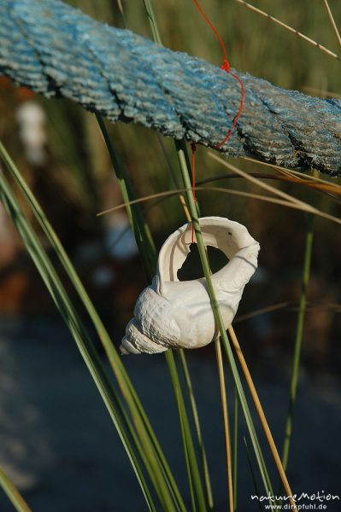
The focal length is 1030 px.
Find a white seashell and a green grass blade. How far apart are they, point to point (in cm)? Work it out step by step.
White seashell: pixel (191, 299), depth ~ 41.1 cm
Green grass blade: pixel (221, 324), depth ~ 40.4 cm
Gap in the image plane ~ 1.5 cm
Depth gap = 41.1 - 40.4 = 0.7 cm
Straight-line distance = sqrt(gap in the image plane**2 + depth gap**2) = sqrt(1.5**2 + 0.7**2) = 1.7 cm
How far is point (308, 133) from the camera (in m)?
0.404
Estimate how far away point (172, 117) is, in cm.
37.3
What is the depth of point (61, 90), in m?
0.354
